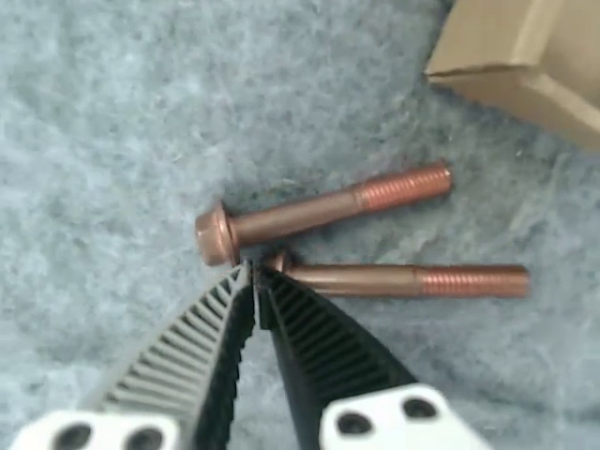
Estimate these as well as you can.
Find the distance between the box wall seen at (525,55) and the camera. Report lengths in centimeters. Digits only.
7.7

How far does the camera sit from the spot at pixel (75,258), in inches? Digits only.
5.0

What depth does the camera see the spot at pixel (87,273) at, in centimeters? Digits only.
12.8

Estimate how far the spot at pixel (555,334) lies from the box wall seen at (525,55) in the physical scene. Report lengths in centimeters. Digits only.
10.0

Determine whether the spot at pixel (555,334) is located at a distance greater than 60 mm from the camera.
yes

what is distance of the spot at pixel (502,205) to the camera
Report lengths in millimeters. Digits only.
126

